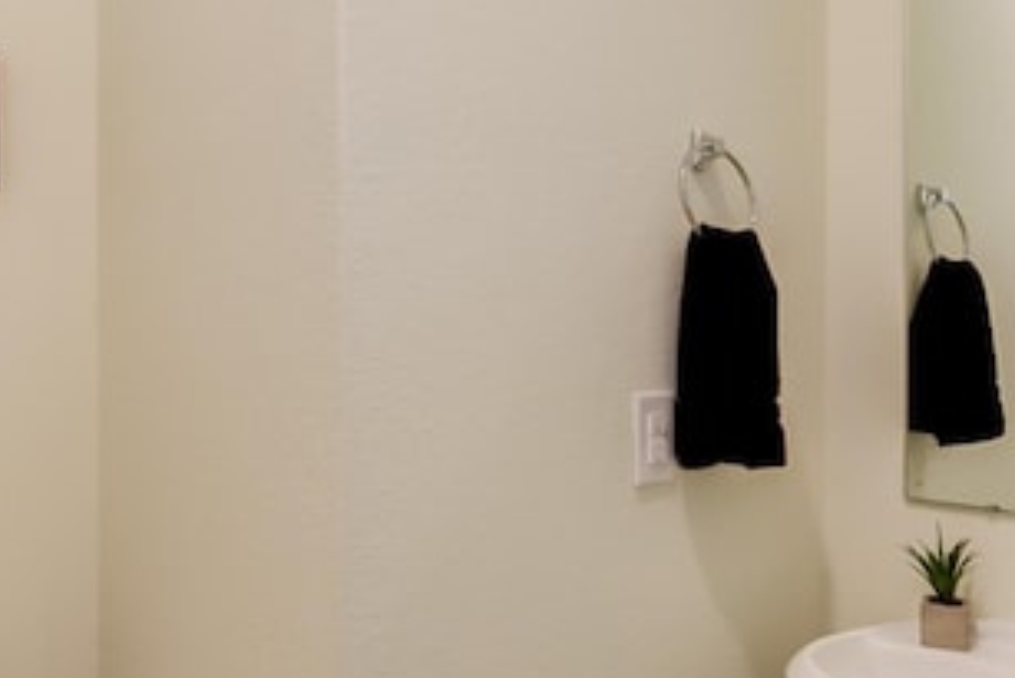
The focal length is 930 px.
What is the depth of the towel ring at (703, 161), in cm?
124.7
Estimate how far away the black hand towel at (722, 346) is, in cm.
116.7
